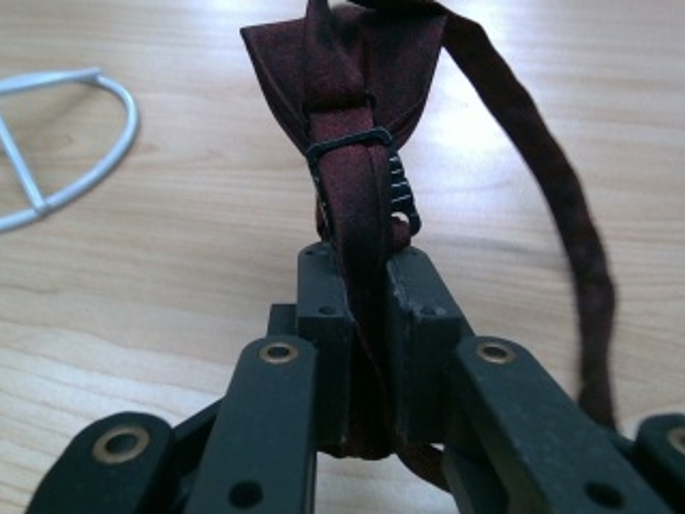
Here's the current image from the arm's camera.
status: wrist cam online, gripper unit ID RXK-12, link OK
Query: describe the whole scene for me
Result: A dark gripper is closed on the band of a dark red bow tie over a light wood-grain table. The band has a dark metal adjuster on it, and part of it loops off to the right. Part of a white, curved wire-like object is visible at the left edge.
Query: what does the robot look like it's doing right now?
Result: Gripping a bow tie by its band
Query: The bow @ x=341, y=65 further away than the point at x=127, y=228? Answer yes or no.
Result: no
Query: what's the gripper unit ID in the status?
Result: The gripper unit ID is RXK-12.
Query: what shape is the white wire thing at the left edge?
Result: Rounded loop with a crossbar
